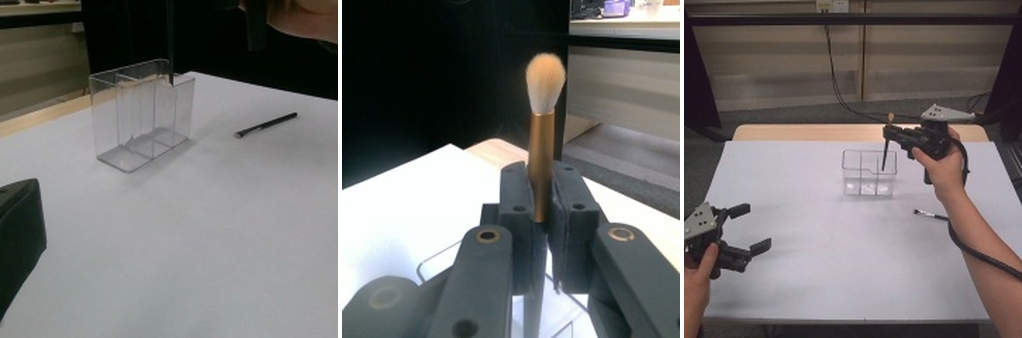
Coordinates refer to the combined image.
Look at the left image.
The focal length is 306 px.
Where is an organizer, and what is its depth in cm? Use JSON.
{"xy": [143, 117], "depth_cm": 32.9}
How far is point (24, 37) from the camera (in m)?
1.50
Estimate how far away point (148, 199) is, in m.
0.31
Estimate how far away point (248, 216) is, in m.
0.29
